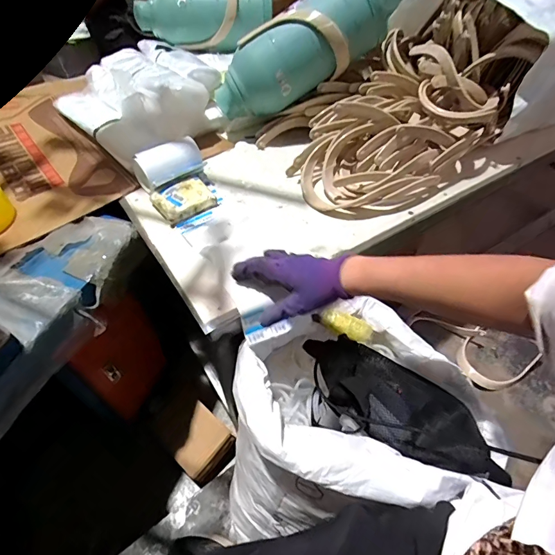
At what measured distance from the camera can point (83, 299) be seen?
23.33 inches

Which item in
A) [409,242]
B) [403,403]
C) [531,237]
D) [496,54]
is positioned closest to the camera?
[403,403]

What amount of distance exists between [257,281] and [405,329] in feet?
0.986

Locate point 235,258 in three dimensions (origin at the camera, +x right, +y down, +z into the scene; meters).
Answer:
(-0.067, -0.030, 0.592)

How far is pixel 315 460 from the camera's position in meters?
0.478

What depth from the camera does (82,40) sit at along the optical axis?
1388 millimetres

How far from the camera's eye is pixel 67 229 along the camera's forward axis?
0.663 meters

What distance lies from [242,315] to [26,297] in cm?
33.1

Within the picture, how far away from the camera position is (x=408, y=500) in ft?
1.521

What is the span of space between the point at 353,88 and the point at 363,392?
1.977 feet

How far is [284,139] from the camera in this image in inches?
32.84

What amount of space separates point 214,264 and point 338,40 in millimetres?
473

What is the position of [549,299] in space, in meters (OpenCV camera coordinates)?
(0.246, 0.019, 0.337)

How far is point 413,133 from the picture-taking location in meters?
0.666

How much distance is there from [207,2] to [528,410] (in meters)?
1.269

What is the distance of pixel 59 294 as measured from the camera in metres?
0.577

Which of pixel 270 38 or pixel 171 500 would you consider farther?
pixel 171 500

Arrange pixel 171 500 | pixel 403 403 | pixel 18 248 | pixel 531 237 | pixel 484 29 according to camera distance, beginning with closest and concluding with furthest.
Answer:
pixel 403 403
pixel 18 248
pixel 484 29
pixel 171 500
pixel 531 237

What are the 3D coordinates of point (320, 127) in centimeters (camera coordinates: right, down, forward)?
(8.3, -29.2, 72.6)

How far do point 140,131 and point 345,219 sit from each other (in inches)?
17.32

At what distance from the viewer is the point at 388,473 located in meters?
0.481

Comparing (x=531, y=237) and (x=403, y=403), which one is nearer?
(x=403, y=403)

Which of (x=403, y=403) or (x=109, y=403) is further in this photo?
(x=109, y=403)
